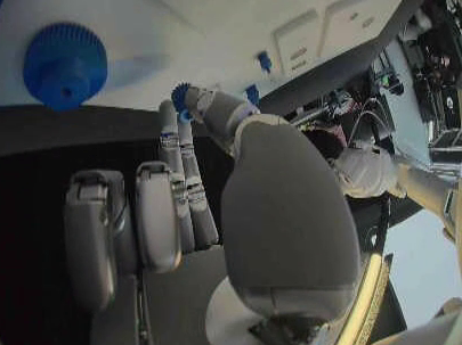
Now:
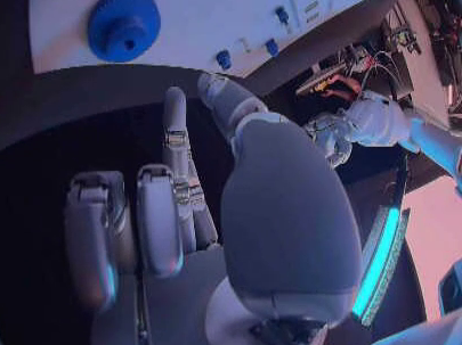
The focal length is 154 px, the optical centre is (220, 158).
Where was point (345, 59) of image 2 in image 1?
[328, 103]
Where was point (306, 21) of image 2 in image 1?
[291, 68]
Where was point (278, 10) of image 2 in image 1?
[260, 56]
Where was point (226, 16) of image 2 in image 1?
[196, 59]
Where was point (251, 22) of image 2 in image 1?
[227, 66]
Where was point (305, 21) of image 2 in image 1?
[290, 68]
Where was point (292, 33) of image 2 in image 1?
[275, 80]
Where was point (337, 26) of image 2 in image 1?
[323, 74]
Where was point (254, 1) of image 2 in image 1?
[231, 44]
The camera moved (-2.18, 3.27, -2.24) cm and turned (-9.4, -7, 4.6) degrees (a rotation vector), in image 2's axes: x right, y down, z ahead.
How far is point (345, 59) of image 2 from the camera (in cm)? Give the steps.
Same point in image 1: (328, 103)
Lens distortion: too large to triangulate
Estimated depth ≈ 105.4 cm
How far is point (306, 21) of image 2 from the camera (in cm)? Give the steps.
Same point in image 1: (291, 68)
Lens distortion: too large to triangulate
Estimated depth ≈ 19.9 cm
